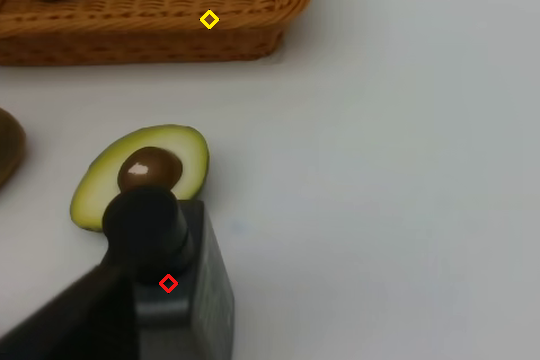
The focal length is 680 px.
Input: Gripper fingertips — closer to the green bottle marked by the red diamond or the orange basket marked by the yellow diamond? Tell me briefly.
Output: The answer is the green bottle.
